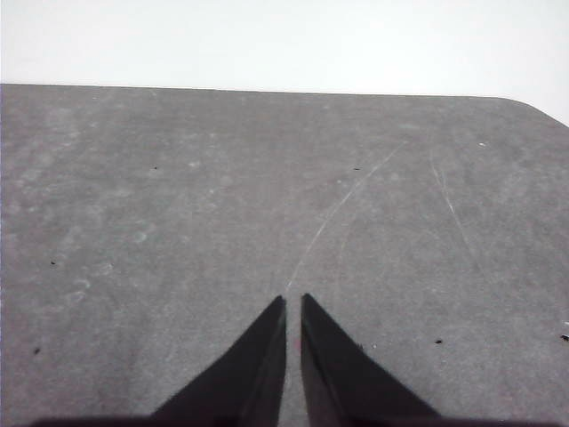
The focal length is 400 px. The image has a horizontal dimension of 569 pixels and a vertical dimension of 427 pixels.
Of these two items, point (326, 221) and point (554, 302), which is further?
point (326, 221)

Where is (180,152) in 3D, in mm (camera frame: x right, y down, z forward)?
(-131, -71, 473)

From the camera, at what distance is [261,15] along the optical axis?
61.6cm

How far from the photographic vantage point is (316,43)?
644mm

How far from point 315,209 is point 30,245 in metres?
0.241

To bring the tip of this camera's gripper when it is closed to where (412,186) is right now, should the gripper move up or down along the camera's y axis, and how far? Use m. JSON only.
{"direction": "up", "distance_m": 0.058}

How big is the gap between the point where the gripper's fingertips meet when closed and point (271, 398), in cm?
3.4

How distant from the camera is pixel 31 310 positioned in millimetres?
264

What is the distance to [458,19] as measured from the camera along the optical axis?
2.096 feet

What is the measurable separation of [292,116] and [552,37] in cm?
46.0

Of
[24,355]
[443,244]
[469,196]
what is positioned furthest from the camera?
[469,196]

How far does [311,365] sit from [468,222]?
0.334 meters

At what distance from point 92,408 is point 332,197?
272 millimetres

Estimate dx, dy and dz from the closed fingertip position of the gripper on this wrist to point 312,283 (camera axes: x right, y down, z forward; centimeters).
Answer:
(1.5, 2.4, 18.0)

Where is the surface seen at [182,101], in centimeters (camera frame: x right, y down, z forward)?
(-16.8, -17.1, 62.1)

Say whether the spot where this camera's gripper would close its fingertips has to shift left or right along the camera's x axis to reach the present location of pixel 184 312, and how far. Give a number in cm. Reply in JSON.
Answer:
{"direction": "left", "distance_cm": 7.3}

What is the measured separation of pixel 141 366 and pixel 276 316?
0.167 meters

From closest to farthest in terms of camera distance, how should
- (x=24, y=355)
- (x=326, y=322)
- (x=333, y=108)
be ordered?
(x=326, y=322)
(x=24, y=355)
(x=333, y=108)

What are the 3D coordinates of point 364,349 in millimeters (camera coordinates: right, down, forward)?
(47, 87, 256)

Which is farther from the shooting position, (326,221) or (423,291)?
(326,221)

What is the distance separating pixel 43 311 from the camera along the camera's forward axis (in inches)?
10.39

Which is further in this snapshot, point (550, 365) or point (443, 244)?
point (443, 244)

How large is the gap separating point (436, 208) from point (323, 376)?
1.161 feet

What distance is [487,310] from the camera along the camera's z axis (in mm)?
291

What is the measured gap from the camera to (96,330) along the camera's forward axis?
25.5cm

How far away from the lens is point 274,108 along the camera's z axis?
2.053 feet

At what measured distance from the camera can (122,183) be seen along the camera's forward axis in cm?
40.5
